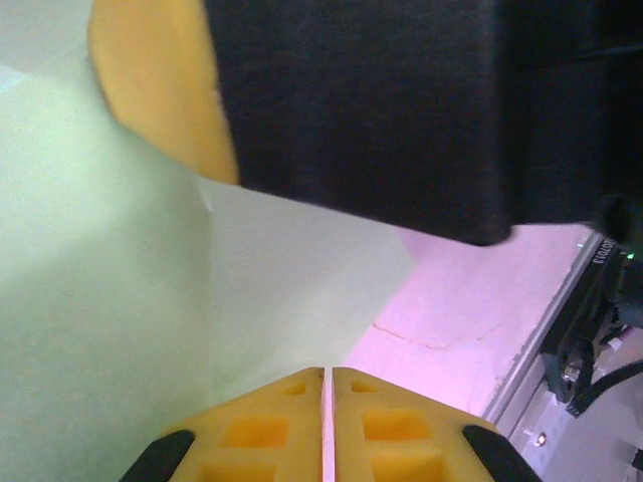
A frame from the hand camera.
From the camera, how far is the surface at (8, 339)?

7.0 cm

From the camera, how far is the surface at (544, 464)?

29.6 cm

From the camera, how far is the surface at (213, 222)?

9.1 cm

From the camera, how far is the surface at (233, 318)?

10.0 cm

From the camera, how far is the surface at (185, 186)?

8.5 cm

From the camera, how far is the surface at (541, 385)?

26.4 cm

